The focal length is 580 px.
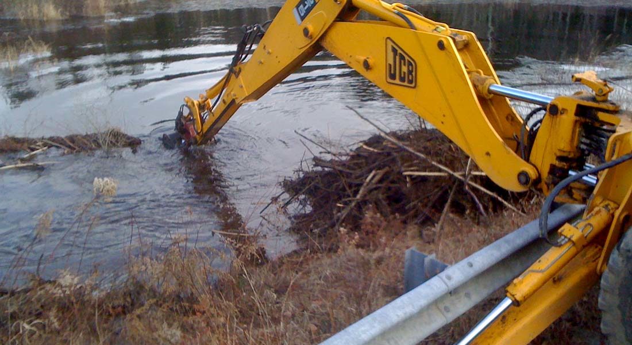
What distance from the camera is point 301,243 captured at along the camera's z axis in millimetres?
6363

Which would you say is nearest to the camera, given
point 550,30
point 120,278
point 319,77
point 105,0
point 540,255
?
point 540,255

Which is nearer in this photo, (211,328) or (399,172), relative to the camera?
(211,328)

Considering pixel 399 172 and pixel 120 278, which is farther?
pixel 399 172

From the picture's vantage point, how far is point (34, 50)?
651 inches

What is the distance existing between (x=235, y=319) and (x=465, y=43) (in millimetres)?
2598

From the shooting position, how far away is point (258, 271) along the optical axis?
5336 mm

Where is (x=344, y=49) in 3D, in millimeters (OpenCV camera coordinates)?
(251, -1090, 5094)

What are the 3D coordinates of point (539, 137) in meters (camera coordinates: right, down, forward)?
(1.43, -0.22, 3.70)

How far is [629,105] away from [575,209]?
17.0ft

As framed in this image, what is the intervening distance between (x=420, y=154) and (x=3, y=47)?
15.2 metres

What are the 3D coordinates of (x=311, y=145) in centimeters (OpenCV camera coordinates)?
(-8, -44, 935)

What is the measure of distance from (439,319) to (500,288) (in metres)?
0.86

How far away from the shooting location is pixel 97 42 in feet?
58.1

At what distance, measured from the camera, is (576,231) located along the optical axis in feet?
10.3

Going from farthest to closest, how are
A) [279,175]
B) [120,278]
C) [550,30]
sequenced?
[550,30] → [279,175] → [120,278]

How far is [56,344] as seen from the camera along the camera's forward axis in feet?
13.3

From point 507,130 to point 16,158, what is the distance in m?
7.73

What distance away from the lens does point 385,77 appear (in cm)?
470

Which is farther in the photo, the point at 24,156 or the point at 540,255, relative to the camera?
the point at 24,156

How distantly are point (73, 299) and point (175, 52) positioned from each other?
1270cm

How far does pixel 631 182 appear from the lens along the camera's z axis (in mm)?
3176

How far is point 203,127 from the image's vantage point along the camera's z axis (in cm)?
812
